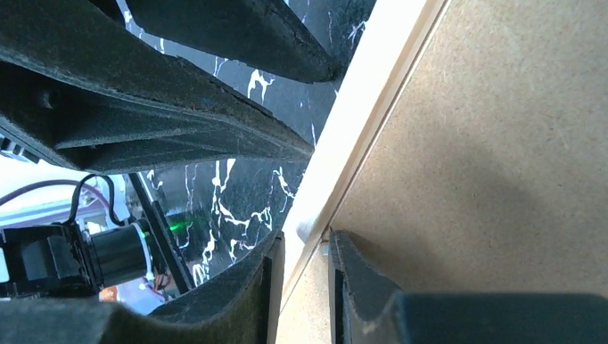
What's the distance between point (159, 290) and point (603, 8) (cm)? ~47.2 cm
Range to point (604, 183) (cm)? ~7.6 cm
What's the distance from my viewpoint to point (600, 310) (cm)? ~3.1 cm
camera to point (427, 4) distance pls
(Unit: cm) ~9.7 cm
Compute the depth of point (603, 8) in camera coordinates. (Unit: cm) ~7.2 cm
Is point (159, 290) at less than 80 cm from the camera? yes
